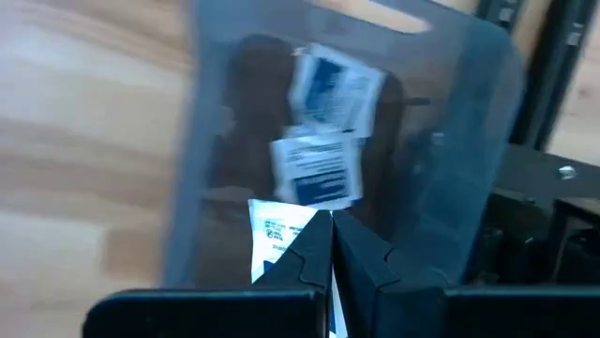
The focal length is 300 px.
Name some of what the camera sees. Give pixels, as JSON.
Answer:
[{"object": "white blue-printed square packet", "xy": [273, 233]}]

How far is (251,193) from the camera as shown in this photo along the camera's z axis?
202 millimetres

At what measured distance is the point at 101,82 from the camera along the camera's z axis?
17.5cm

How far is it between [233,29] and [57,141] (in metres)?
0.123

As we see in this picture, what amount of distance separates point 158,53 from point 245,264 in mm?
146

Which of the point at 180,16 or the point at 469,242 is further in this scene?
the point at 180,16

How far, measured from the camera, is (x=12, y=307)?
7.42 inches

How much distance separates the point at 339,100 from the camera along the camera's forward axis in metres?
0.198

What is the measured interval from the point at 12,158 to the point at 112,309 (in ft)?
0.666

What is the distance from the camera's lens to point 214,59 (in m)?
0.185

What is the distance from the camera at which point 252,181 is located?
201 millimetres

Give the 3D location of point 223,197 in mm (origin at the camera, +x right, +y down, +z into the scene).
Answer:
(-54, 18, 199)

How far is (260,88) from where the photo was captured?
0.191m

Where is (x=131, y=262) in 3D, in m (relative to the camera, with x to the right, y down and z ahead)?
(-0.116, 0.061, 0.199)

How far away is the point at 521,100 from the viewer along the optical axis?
22.5 centimetres

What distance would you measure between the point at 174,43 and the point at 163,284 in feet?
0.511

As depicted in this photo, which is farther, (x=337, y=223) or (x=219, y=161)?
(x=219, y=161)
